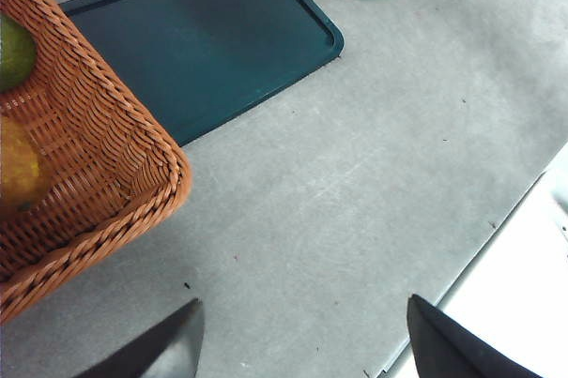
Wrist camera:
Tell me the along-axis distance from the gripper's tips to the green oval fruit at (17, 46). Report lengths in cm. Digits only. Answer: 20.4
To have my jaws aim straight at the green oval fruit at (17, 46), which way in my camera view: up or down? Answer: up
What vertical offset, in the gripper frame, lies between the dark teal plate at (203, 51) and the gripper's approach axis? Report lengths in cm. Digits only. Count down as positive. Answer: -6.8
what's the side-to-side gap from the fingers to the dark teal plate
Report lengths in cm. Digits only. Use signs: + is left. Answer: +9.9
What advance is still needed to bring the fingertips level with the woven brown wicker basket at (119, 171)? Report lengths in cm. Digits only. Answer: 20.3
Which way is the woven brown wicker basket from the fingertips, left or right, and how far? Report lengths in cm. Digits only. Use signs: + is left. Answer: +14.1
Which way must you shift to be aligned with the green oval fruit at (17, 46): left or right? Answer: left
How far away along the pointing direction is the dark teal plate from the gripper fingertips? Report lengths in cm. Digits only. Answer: 32.5
